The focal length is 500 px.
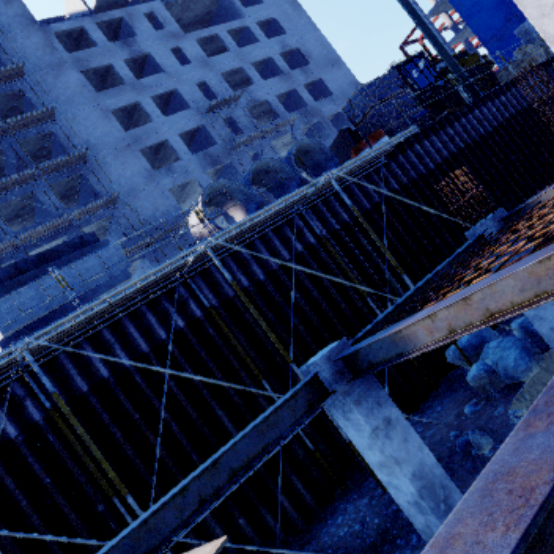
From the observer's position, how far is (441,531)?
156cm

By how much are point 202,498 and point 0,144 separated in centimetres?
3778

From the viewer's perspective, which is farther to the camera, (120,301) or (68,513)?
(120,301)

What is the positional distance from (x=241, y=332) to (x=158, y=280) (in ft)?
7.78

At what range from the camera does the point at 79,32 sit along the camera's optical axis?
4504cm

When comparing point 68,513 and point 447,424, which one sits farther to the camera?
point 447,424

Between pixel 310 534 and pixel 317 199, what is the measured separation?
8.68 meters

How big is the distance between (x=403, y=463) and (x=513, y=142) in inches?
658

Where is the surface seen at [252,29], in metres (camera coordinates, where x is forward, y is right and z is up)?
(53.04, -2.61, 24.46)

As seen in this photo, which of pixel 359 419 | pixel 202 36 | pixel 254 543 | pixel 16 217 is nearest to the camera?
pixel 359 419

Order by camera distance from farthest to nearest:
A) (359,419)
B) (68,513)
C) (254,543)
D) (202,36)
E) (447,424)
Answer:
(202,36) → (447,424) → (254,543) → (68,513) → (359,419)

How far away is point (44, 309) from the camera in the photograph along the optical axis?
13.1 meters

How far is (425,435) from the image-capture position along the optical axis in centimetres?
1109

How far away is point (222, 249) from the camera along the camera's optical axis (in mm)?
12237

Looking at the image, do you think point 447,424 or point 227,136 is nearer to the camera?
point 447,424

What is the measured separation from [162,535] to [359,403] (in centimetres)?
315

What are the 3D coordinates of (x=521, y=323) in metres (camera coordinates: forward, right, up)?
(13.22, 6.26, -1.26)

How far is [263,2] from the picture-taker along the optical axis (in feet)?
182

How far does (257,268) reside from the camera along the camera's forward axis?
12617mm

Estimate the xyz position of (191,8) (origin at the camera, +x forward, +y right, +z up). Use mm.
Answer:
(52683, -8706, 26377)

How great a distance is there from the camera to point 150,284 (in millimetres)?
10556

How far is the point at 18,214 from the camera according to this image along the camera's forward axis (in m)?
38.2

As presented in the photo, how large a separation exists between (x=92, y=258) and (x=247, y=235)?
4.88 metres
